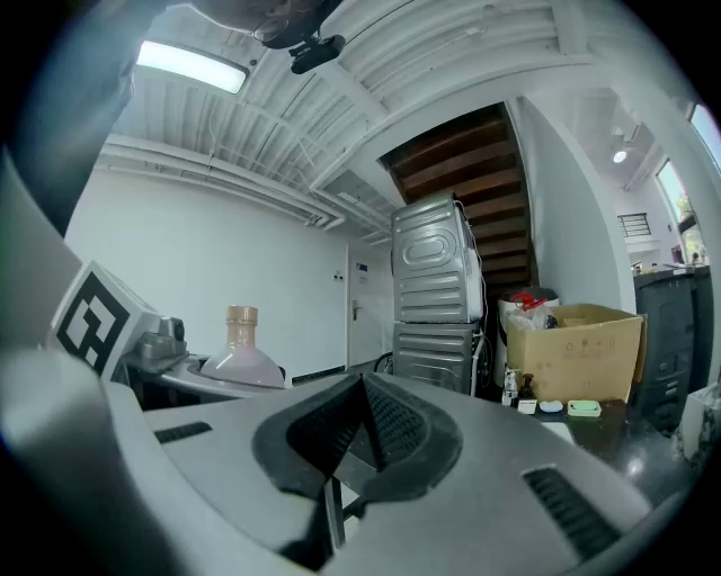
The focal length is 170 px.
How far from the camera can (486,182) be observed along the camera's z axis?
1293 mm

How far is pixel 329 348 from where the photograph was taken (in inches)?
95.00

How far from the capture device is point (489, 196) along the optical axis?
1402mm

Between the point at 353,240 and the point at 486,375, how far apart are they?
8.922 ft

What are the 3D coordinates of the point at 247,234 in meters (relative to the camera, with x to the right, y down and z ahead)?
(-1.371, -0.641, 1.754)

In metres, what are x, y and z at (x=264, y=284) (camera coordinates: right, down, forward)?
(-1.173, -0.050, 1.868)

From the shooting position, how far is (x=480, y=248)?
188.9 centimetres

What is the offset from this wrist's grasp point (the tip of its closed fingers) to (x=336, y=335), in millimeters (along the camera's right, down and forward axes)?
(-392, 673, 2415)

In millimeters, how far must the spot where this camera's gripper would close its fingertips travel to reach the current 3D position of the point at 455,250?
1010

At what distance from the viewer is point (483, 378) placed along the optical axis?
0.992m

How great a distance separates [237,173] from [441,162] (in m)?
2.026

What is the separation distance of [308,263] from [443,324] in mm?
1954

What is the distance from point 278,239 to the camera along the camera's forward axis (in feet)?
6.706

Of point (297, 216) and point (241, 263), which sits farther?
point (297, 216)

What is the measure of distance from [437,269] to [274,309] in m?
1.835

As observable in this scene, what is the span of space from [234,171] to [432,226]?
1843 millimetres

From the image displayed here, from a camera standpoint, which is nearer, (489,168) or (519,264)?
(489,168)

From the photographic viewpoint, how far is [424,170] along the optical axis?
1.522m

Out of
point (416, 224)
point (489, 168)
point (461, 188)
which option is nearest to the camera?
point (416, 224)

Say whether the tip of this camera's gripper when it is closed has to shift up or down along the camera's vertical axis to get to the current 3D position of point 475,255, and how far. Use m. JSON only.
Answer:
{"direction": "up", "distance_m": 0.259}

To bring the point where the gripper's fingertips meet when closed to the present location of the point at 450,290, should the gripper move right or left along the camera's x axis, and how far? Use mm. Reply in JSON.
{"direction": "right", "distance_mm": 508}

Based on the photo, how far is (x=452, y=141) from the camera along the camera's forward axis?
3.701ft

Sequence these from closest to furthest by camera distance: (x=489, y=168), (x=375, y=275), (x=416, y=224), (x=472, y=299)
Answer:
(x=472, y=299)
(x=416, y=224)
(x=489, y=168)
(x=375, y=275)

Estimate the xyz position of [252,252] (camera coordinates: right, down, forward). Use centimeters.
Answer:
(-130.0, -42.5, 179.7)

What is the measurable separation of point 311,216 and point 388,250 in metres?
1.941

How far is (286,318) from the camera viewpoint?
2.025 m

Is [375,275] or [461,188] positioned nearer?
[461,188]
